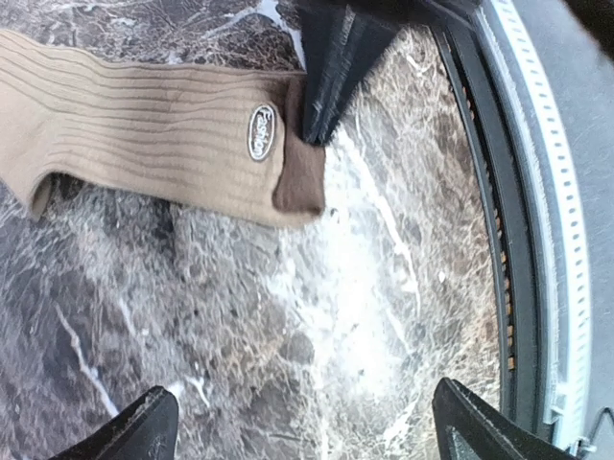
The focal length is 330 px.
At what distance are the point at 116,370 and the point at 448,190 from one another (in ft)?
0.660

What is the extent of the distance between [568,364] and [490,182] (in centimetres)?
17.2

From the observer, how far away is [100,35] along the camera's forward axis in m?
0.139

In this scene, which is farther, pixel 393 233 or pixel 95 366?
pixel 393 233

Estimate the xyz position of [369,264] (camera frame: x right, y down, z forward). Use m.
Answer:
(0.036, 0.016, 0.162)

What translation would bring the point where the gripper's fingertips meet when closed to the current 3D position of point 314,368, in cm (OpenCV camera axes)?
(0.5, 1.3, 6.0)

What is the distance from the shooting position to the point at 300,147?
0.516 ft

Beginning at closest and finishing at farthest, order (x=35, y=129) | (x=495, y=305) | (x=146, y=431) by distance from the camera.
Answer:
(x=146, y=431) → (x=35, y=129) → (x=495, y=305)

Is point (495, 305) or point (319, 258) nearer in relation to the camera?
point (319, 258)

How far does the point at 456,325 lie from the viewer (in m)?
0.172

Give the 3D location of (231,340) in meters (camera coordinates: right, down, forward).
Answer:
(-0.031, 0.050, 0.145)

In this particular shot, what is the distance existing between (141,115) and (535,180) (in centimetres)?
25.4

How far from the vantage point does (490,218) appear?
0.183 metres

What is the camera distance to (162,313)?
0.138 meters

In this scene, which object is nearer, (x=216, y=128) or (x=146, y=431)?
(x=146, y=431)

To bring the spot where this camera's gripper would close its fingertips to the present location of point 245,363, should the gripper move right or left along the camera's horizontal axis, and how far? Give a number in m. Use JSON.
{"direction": "left", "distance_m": 0.028}

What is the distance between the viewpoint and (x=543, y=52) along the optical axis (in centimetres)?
21.7

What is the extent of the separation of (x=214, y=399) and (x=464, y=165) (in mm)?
191

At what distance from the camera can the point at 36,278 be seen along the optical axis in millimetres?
124

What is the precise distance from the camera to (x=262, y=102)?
0.155 m

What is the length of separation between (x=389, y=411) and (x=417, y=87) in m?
0.190

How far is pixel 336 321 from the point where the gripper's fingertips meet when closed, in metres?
0.067

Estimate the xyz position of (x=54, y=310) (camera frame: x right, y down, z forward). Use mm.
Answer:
(-118, 38, 125)

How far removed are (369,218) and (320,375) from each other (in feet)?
0.270

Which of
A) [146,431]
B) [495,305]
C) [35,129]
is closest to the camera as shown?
[146,431]

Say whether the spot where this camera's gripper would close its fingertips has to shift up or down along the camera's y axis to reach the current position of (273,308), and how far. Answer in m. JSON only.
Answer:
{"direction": "up", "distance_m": 0.018}

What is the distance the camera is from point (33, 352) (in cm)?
12.0
